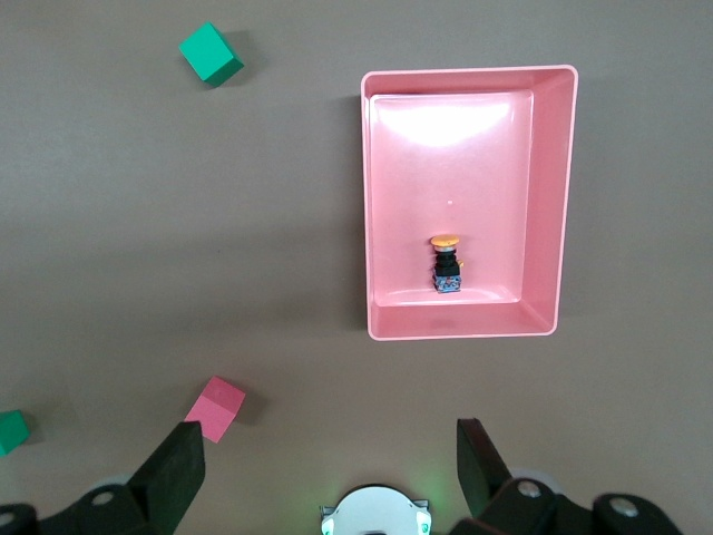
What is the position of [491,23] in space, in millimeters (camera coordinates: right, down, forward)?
(169, -312, 544)

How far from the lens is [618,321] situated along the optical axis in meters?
0.65

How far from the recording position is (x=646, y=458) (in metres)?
0.71

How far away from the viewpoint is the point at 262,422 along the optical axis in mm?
703

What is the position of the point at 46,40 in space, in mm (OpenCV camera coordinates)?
(-407, -297, 556)

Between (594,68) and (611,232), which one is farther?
(611,232)

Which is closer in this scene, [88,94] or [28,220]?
[88,94]

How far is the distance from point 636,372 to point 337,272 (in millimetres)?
495

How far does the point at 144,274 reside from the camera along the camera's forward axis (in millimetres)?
639

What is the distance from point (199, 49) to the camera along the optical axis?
511 millimetres

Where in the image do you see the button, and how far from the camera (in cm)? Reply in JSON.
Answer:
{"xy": [447, 261], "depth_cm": 60.0}

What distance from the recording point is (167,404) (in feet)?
2.28

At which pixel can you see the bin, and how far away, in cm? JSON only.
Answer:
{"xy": [467, 74], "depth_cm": 49.0}

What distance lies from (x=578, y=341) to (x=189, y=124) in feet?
2.13

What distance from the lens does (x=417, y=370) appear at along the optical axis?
0.68 metres

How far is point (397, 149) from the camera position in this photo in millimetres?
586

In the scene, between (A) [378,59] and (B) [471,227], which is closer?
(A) [378,59]

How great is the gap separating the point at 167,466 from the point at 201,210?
53.8 cm

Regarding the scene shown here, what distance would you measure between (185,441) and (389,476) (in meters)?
0.67
